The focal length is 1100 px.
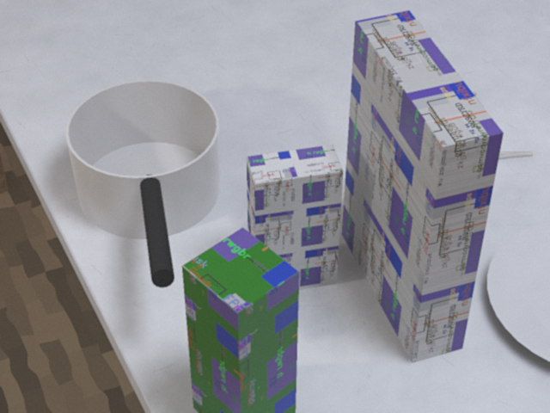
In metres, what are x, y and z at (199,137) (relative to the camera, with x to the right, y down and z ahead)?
(-0.089, -0.082, 1.312)

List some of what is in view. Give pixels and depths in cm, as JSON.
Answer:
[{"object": "box", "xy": [241, 328], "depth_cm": 90.9}]

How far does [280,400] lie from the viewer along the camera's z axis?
102.8 cm

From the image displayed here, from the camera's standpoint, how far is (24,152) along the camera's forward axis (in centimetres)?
134.1

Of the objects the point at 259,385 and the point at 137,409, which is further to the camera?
the point at 137,409

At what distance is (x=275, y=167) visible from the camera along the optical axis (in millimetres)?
1077

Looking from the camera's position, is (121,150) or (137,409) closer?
(121,150)

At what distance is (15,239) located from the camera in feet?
7.77

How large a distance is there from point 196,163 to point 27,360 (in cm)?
107.8

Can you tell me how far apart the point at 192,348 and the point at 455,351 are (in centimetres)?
28.6

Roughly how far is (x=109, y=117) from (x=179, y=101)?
0.09 meters

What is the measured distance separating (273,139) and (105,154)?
20.6 cm

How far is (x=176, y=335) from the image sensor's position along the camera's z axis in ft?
3.73

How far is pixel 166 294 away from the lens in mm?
1176

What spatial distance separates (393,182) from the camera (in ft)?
3.42

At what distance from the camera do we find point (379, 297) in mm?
1162

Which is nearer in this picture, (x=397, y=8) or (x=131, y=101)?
(x=131, y=101)

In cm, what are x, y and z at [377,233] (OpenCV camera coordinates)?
(10.4, 2.7, 112.1)
